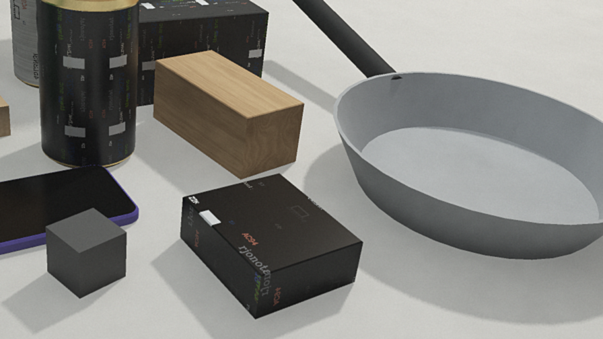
<question>Say which is nearer to the lens: the spot at pixel (554, 168) or the spot at pixel (113, 218).</question>
<answer>the spot at pixel (113, 218)</answer>
<question>How far into the scene is the box near (269, 243), counting from the camera? Roughly is fine.</question>
<answer>about 42 centimeters</answer>
<question>At what distance from the camera does the block near (227, 112) appear? Roughly is fine.</question>
<answer>about 53 centimeters</answer>
<question>What distance separates the pan near (468, 155) from the block near (227, 112)? Roughly is fine.</question>
<answer>about 21 centimeters</answer>
<question>what's the real distance the spot at pixel (287, 192) to the box near (269, 243)
Roughly is fine.</question>
<answer>about 6 centimeters</answer>
<question>What is the depth value of the pan near (468, 155)? Roughly is fine.</question>
<answer>about 62 centimeters</answer>
